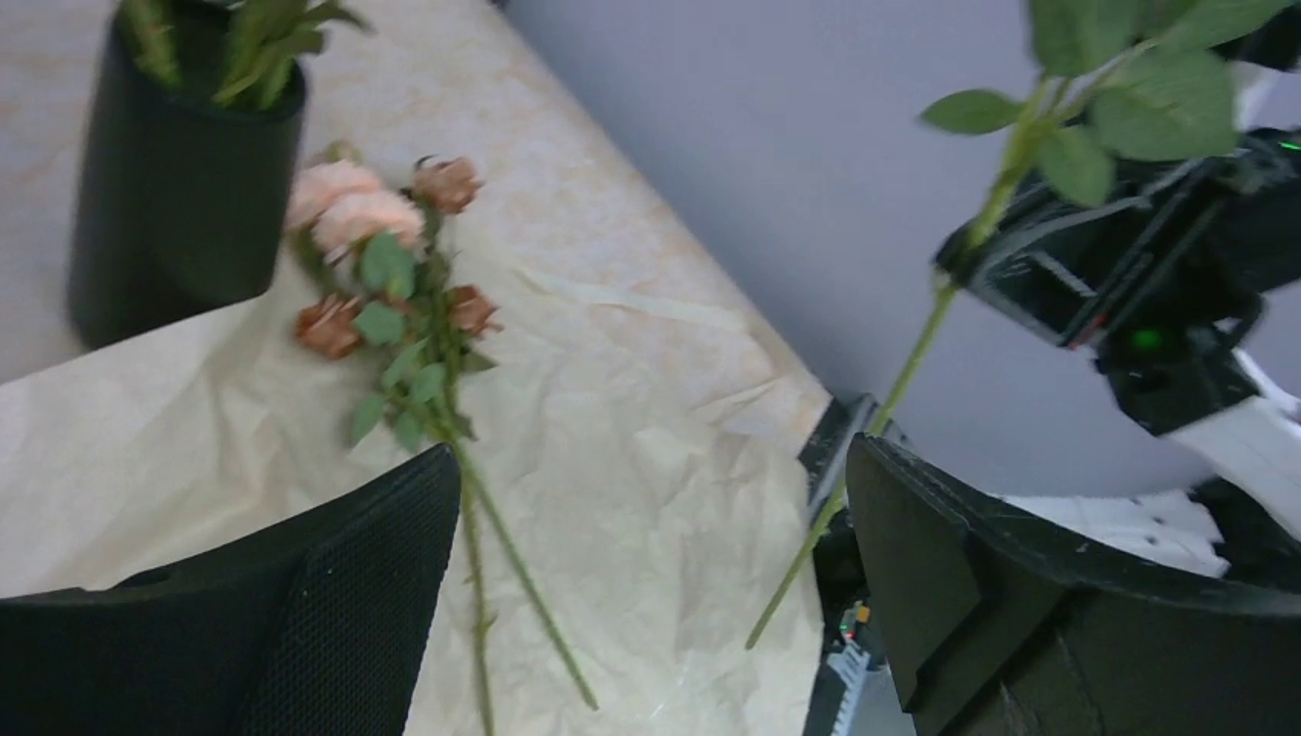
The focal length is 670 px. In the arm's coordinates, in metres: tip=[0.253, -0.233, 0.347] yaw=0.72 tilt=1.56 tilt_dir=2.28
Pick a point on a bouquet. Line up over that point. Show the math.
Bouquet: pixel (367, 230)
Spot straight below the gripper: (328, 720)
Error right in the image ≈ -0.078 m, ignoring height (the point only appears right of the landing spot because of the viewpoint)
Error up in the image ≈ 0.296 m
Image right, in the arm's axes = (cos(yaw), sin(yaw)) = (cos(0.72), sin(0.72)) = (0.752, 0.659)
Image up, in the arm's axes = (-sin(yaw), cos(yaw)) = (-0.659, 0.752)
Move = error right × image right + error up × image up = -0.078 × (0.752, 0.659) + 0.296 × (-0.659, 0.752) = (-0.254, 0.171) m
Goal = tip + move = (0.253, -0.233) + (-0.254, 0.171) = (-0.001, -0.062) m
Length of the move = √((-0.254)² + 0.171²) = 0.306 m
Lined up before the move (within 0.02 m)? 0.306 ≥ 0.02, so no
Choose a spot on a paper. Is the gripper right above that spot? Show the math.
Paper: pixel (174, 437)
Spot straight below the gripper: (328, 720)
Error right in the image ≈ -0.122 m
Error up in the image ≈ 0.105 m
Image right, in the arm's axes = (cos(yaw), sin(yaw)) = (cos(0.72), sin(0.72)) = (0.752, 0.659)
Image up, in the arm's axes = (-sin(yaw), cos(yaw)) = (-0.659, 0.752)
Move = error right × image right + error up × image up = -0.122 × (0.752, 0.659) + 0.105 × (-0.659, 0.752) = (-0.161, -0.001) m
Goal = tip + move = (0.253, -0.233) + (-0.161, -0.001) = (0.092, -0.234) m
Length of the move = √((-0.161)² + (-0.001)²) = 0.161 m
Lined up (within 0.02 m)? 0.161 ≥ 0.02, so no
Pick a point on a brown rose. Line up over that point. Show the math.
Brown rose: pixel (327, 333)
Spot straight below the gripper: (328, 720)
Error right in the image ≈ -0.076 m
Error up in the image ≈ 0.218 m
Image right, in the arm's axes = (cos(yaw), sin(yaw)) = (cos(0.72), sin(0.72)) = (0.752, 0.659)
Image up, in the arm's axes = (-sin(yaw), cos(yaw)) = (-0.659, 0.752)
Move = error right × image right + error up × image up = -0.076 × (0.752, 0.659) + 0.218 × (-0.659, 0.752) = (-0.201, 0.114) m
Goal = tip + move = (0.253, -0.233) + (-0.201, 0.114) = (0.052, -0.119) m
Length of the move = √((-0.201)² + 0.114²) = 0.231 m
Lined up before the move (within 0.02 m)? 0.231 ≥ 0.02, so no
